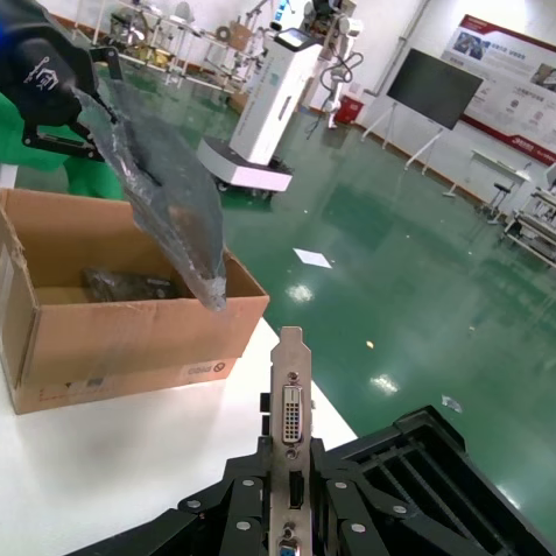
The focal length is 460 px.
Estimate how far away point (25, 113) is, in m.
0.377
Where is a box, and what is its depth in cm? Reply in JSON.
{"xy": [70, 350], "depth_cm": 50.0}
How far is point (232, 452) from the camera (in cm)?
60.2
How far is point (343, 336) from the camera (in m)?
2.387
